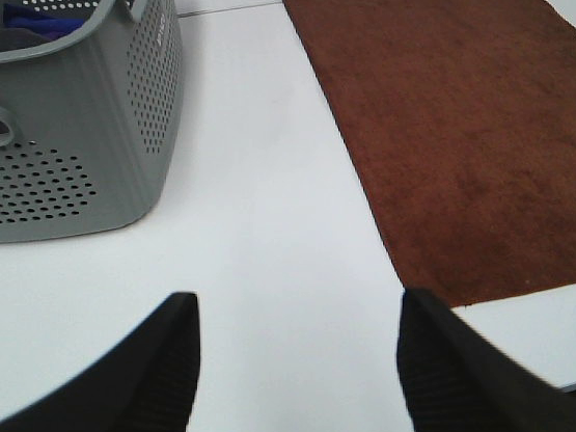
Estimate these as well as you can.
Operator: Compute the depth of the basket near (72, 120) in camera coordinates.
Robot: 13.7 inches from the camera.
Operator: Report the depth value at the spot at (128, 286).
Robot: It's about 16.6 inches away.
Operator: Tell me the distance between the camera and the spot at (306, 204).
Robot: I'd estimate 18.5 inches.
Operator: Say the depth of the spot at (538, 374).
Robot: I'd estimate 14.4 inches.
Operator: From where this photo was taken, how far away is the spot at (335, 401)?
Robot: 14.1 inches, roughly.
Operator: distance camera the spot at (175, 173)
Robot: 19.6 inches, roughly.
